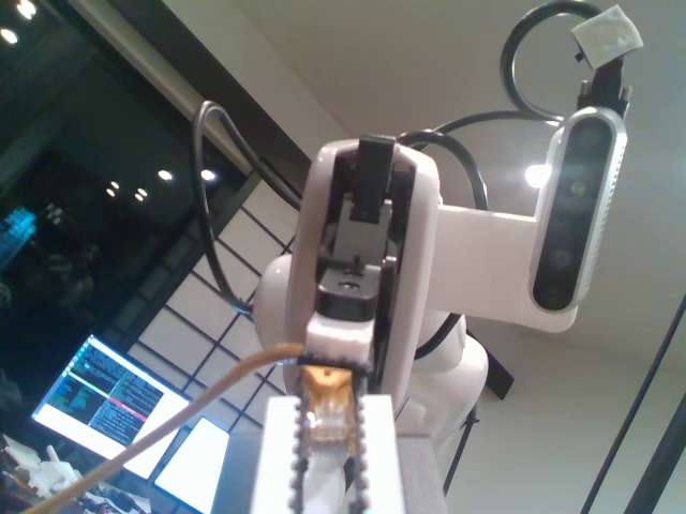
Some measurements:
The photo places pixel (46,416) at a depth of 2.06 m.
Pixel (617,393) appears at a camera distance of 3.40 m.
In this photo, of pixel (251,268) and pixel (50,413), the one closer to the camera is pixel (50,413).
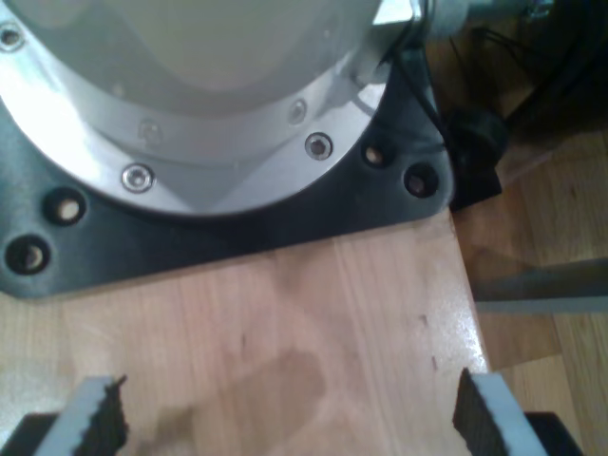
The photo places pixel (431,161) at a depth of 0.20 m.
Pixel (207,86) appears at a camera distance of 0.09 m.
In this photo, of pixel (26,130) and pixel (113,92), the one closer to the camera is pixel (113,92).
